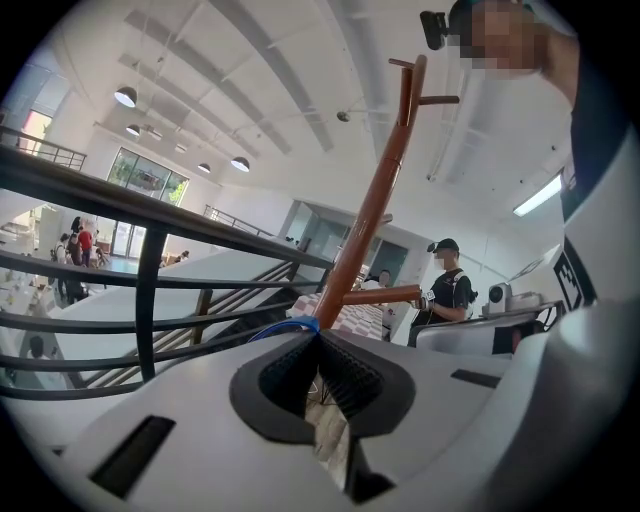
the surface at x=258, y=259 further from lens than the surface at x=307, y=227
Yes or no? No.
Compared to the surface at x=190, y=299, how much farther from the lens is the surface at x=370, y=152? Seen from the camera, the surface at x=370, y=152 lies further off than the surface at x=190, y=299 by about 1.11 m.
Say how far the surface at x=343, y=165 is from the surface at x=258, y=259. The surface at x=258, y=259 lies at a distance from the surface at x=343, y=165 of about 2.97 m.
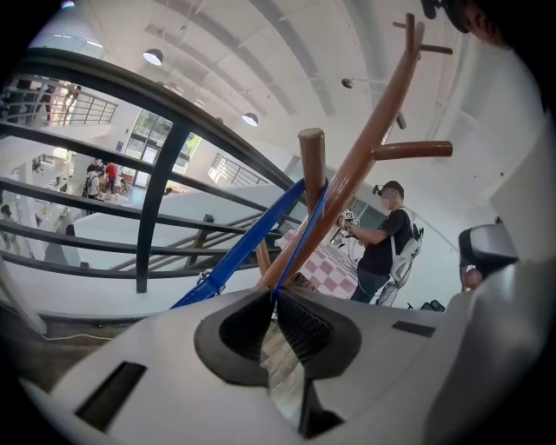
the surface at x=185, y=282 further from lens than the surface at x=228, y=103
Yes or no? No.
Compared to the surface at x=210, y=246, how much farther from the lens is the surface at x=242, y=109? Seen from the camera, the surface at x=242, y=109 lies further off than the surface at x=210, y=246 by about 1.73 m.
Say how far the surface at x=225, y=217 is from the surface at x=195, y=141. The surface at x=195, y=141 lies at a distance from the surface at x=225, y=217 of about 4.91 m.
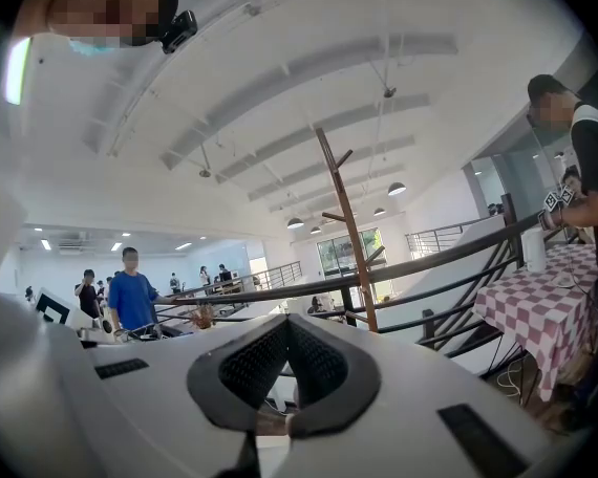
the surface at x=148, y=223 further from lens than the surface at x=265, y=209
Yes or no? No.
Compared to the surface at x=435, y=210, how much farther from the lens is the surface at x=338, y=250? Seen from the camera, the surface at x=338, y=250 lies further off than the surface at x=435, y=210 by about 3.20 m.
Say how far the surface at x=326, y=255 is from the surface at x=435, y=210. The surface at x=435, y=210 lies at a distance from the surface at x=326, y=255 of about 4.61 m.
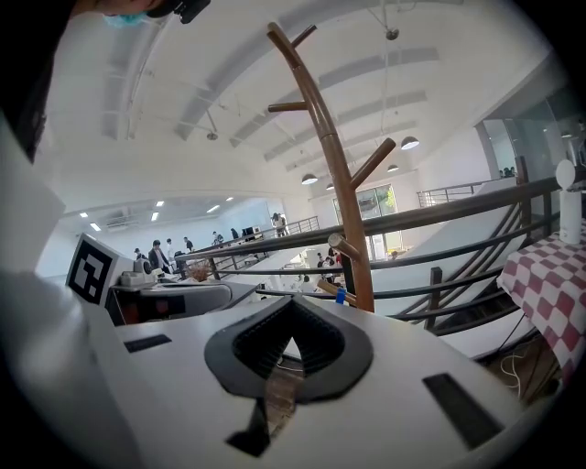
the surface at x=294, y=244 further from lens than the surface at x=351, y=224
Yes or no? Yes.
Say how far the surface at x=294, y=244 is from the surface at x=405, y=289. The surface at x=405, y=289 lies at a distance from the surface at x=294, y=244 of about 0.64 m.
